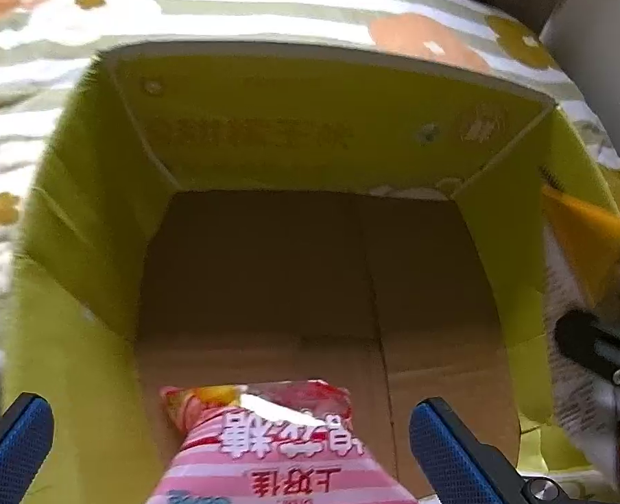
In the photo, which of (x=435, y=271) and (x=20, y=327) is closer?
(x=20, y=327)

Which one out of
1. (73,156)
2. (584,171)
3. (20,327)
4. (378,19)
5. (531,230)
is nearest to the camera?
(20,327)

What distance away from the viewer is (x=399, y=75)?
0.230 m

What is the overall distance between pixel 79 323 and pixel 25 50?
2.449 ft

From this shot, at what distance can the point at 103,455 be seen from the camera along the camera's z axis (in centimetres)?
14.5

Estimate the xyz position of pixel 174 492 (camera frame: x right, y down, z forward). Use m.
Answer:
(-0.050, 0.095, 0.141)

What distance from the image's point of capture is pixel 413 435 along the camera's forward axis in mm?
110

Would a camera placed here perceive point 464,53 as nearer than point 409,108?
No

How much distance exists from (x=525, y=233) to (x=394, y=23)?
74.8 cm

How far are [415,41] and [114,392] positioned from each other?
0.899m

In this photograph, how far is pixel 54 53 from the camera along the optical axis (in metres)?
0.617

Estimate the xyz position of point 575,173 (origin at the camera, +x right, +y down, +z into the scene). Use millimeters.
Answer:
(182, -54, 241)

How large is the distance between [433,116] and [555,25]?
1.338 meters

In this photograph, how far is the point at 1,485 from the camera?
0.063 m

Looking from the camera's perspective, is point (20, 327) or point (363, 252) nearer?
point (20, 327)

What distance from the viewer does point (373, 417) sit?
9.75 inches

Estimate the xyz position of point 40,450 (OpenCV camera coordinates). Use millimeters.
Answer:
(-68, 52, 84)

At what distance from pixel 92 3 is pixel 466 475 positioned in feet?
3.119

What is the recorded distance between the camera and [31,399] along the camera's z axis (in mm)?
86

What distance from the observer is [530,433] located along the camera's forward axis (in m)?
0.254

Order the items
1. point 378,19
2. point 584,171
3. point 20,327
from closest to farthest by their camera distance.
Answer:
point 20,327
point 584,171
point 378,19

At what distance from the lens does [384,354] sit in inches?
10.52

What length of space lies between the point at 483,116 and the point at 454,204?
9.2 cm
